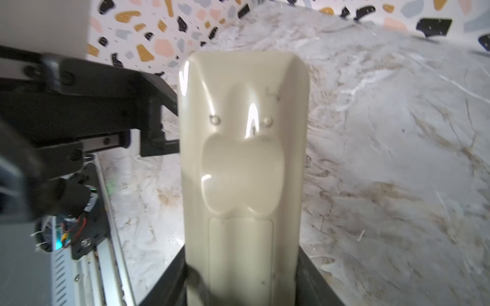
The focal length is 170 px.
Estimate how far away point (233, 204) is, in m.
0.060
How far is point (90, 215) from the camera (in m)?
0.344
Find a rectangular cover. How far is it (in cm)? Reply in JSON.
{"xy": [241, 251], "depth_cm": 6.2}
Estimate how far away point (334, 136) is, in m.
0.308
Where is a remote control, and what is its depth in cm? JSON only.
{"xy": [242, 169], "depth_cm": 5.9}
